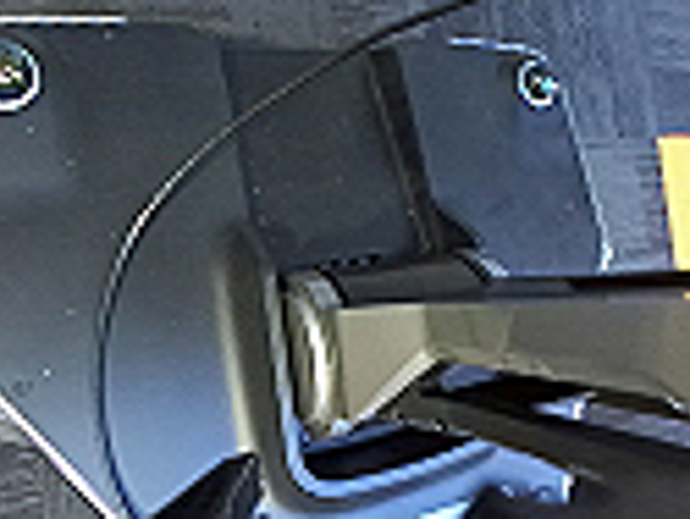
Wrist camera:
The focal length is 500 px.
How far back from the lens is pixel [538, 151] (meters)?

The camera is 0.594 meters from pixel [538, 151].

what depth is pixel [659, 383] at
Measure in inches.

Close to 6.4 inches.

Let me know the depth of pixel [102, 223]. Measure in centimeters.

About 37.4 centimeters.

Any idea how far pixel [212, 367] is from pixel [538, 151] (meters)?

About 0.444 meters.

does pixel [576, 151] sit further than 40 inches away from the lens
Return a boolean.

False

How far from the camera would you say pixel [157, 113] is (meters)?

Roughly 0.413 meters from the viewpoint.

